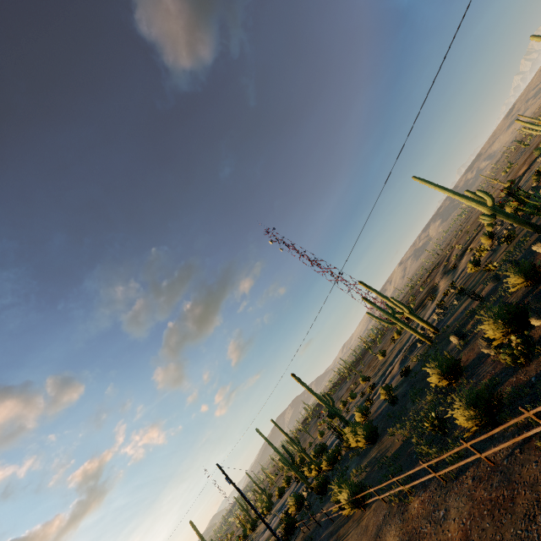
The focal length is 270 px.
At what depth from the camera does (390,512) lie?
12.5m

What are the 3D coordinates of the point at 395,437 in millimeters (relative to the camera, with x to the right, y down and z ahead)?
(8830, 11823, 19156)

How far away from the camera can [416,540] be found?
940 centimetres

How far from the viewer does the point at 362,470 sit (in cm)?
1995

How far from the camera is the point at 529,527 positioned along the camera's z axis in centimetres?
611

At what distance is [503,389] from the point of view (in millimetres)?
11102

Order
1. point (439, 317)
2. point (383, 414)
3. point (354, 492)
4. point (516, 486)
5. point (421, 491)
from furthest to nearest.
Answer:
point (439, 317)
point (383, 414)
point (354, 492)
point (421, 491)
point (516, 486)

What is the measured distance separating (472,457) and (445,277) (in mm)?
70583

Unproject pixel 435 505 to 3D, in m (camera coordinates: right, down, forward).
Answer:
(5.96, 8.46, 9.76)

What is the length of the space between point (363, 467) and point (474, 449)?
47.6 ft

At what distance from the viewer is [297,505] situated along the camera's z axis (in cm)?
2858

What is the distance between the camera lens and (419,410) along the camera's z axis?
18547 mm

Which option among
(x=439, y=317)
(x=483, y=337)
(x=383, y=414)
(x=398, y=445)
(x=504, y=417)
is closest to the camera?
(x=504, y=417)

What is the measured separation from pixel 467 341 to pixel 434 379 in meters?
5.00

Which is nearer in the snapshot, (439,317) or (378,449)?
(378,449)

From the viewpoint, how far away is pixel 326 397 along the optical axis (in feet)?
103

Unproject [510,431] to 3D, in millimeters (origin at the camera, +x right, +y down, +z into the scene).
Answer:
(7932, 5311, 8922)

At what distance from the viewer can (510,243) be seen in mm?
28688

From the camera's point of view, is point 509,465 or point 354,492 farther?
point 354,492

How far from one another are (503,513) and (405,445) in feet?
35.5

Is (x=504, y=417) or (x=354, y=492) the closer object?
(x=504, y=417)

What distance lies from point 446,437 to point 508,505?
613cm

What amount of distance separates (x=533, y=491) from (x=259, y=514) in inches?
929
